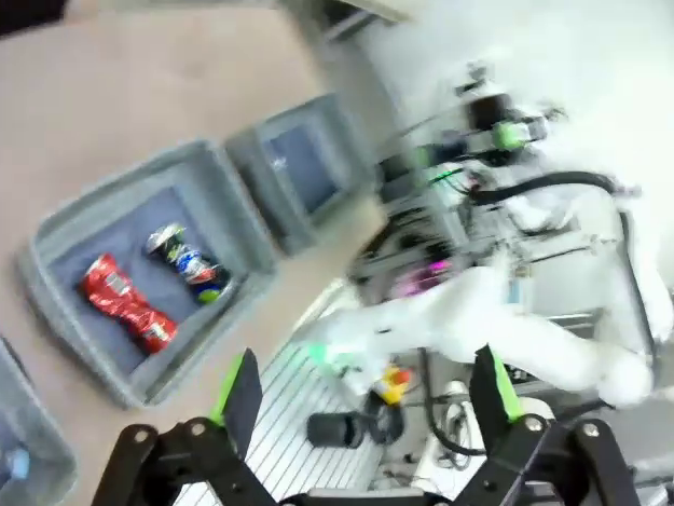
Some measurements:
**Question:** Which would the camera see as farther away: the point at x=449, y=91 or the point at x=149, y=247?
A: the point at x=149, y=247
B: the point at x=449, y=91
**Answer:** B

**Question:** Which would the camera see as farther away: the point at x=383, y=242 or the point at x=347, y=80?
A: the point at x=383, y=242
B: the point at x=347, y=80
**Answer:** B

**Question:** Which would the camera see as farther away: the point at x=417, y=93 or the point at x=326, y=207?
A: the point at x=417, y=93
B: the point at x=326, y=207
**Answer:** A

